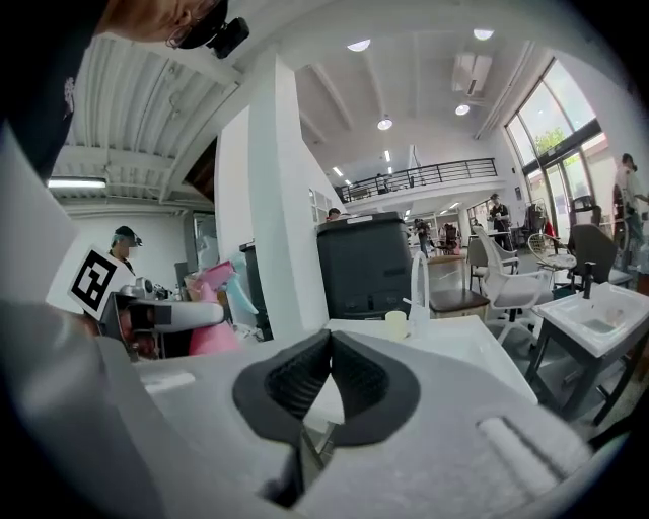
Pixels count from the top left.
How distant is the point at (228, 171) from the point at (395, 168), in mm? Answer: about 6234 mm
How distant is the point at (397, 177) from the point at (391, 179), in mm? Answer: about 242 mm
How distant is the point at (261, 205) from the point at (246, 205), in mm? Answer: about 1001 mm
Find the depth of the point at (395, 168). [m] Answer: about 5.414 m
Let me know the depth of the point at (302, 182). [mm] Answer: about 756 mm
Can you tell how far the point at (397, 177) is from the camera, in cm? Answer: about 514.8 cm
